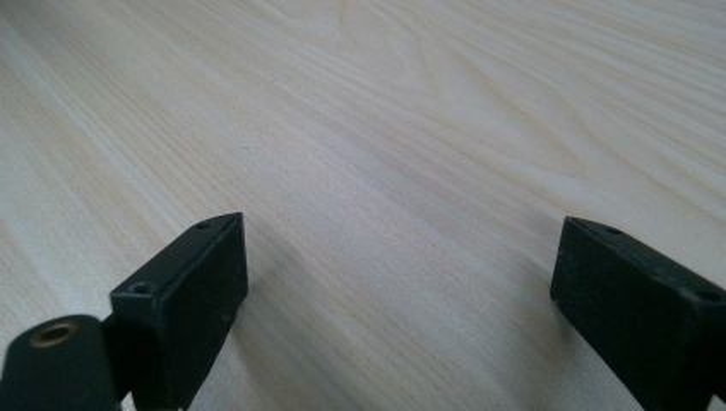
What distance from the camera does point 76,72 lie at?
0.459ft

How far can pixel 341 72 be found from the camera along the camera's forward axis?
0.139 meters

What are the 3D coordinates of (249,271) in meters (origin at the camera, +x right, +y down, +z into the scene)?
(-0.031, 0.018, 0.103)

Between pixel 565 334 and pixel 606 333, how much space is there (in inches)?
0.90

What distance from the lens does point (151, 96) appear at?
0.134 m

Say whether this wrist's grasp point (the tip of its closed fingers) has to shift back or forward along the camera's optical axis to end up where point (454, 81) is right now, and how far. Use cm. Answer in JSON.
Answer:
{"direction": "forward", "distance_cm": 2.5}

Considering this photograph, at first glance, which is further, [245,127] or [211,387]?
[245,127]

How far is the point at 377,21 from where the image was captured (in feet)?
0.503

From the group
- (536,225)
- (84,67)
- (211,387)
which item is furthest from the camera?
(84,67)

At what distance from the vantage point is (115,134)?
0.413 feet

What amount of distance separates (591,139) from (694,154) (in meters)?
0.032

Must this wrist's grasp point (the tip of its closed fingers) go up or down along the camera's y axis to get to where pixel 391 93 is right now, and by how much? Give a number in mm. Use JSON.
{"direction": "up", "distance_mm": 49}

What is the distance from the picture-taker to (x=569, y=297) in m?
0.084

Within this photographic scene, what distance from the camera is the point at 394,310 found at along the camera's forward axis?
0.323ft

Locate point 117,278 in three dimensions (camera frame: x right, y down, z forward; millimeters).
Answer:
(-68, 20, 102)

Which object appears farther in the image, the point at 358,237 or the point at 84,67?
the point at 84,67

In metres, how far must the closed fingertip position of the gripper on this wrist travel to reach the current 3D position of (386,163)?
0.023

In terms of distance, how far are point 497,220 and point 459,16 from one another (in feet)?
0.309

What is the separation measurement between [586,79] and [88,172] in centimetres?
17.6

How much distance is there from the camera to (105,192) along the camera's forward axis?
0.377 feet

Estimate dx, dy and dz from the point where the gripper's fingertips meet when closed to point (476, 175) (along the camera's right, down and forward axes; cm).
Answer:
(2.8, -1.8, 0.6)

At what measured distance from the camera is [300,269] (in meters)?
0.103

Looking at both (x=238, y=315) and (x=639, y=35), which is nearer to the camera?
(x=238, y=315)

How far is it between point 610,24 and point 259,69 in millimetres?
143

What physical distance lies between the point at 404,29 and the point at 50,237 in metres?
0.142

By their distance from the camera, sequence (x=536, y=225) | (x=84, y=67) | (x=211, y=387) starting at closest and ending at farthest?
(x=211, y=387)
(x=536, y=225)
(x=84, y=67)

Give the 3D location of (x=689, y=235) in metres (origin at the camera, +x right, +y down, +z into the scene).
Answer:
(0.096, 0.008, 0.108)
